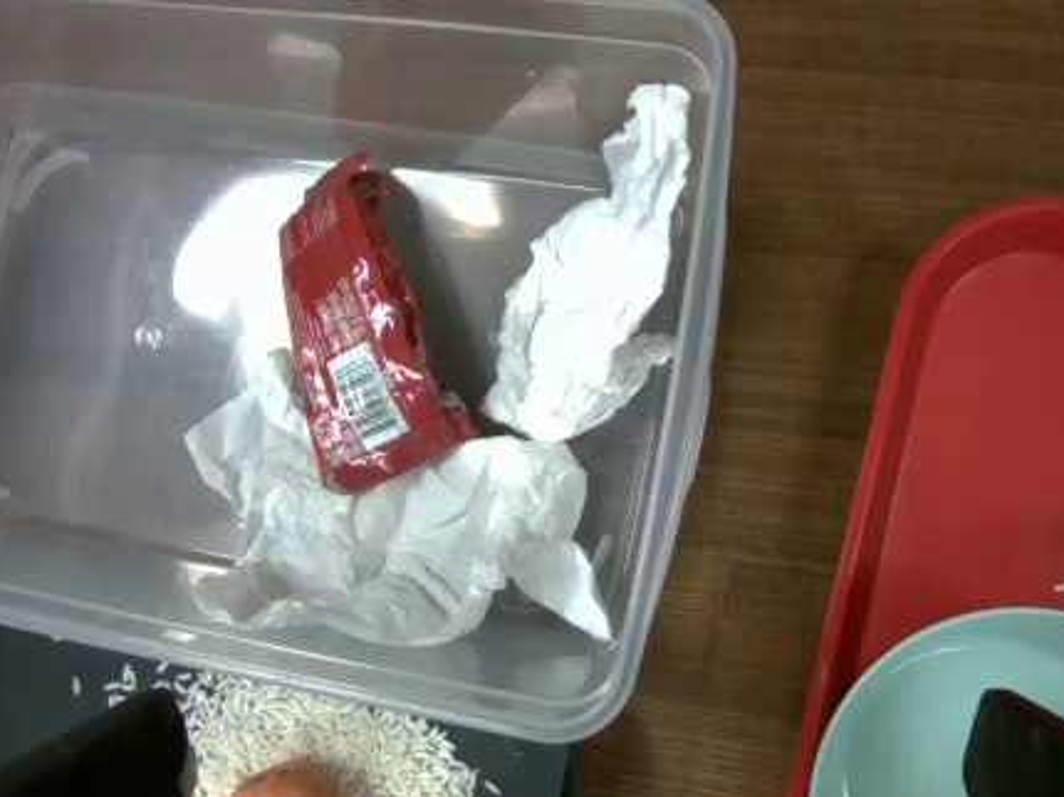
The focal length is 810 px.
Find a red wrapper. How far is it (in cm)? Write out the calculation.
Position in the image: (389, 422)
Opposite edges: (312, 187), (405, 472)
Span in pixels = √((405 - 312)² + (472 - 187)²) = 300 px
Real span ≈ 10.7 cm
Distance = focal length × real span / span in pixels = 810 × 10.7 / 300 = 28.9 cm
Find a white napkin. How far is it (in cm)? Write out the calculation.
Position in the image: (575, 362)
Opposite edges: (564, 439), (637, 90)
Span in pixels = √((637 - 564)² + (439 - 90)²) = 357 px
Real span ≈ 10.8 cm
Distance = focal length × real span / span in pixels = 810 × 10.8 / 357 = 24.5 cm
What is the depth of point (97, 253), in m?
0.326
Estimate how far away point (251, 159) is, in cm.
32.1
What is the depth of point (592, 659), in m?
0.254
